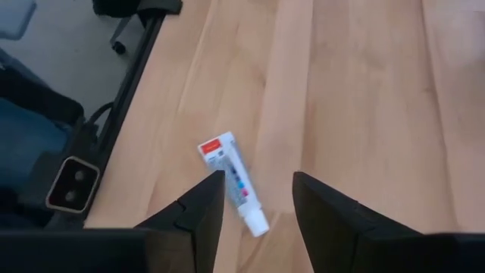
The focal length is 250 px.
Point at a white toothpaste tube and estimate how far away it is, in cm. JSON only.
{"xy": [234, 183], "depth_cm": 21.5}
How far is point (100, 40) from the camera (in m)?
1.002
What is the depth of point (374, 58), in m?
0.283
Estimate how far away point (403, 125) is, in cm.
24.9
